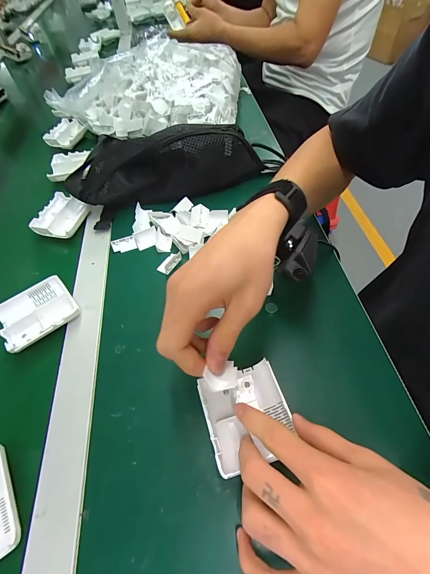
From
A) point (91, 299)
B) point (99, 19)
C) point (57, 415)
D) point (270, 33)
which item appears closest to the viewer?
point (57, 415)

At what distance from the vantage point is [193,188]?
434 mm

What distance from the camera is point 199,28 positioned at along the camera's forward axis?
29.43 inches

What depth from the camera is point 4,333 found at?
12.49 inches

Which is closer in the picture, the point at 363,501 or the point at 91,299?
the point at 363,501

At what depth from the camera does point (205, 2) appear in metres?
0.788

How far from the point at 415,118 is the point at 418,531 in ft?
0.909

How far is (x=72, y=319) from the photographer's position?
335 mm

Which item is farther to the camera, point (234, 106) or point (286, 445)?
point (234, 106)

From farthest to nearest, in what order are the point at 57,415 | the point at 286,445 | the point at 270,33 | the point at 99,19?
the point at 99,19 > the point at 270,33 > the point at 57,415 > the point at 286,445

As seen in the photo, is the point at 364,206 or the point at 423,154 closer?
the point at 423,154

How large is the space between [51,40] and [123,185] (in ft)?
5.100

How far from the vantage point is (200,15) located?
73.6 cm

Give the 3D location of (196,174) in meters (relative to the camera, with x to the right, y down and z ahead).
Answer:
(-0.026, -0.162, 0.415)

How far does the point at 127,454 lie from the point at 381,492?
0.201 meters

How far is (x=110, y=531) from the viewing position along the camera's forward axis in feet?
0.750

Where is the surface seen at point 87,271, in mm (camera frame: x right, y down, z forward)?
(-169, -20, 381)

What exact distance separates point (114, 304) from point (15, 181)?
0.545 meters

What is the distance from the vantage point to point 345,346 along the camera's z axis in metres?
0.338

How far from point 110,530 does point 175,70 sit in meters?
0.637

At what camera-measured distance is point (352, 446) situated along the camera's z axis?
20.1 cm

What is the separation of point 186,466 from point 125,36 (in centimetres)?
123.9

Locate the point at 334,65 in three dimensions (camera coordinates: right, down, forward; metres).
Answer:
(0.326, -0.602, 0.782)
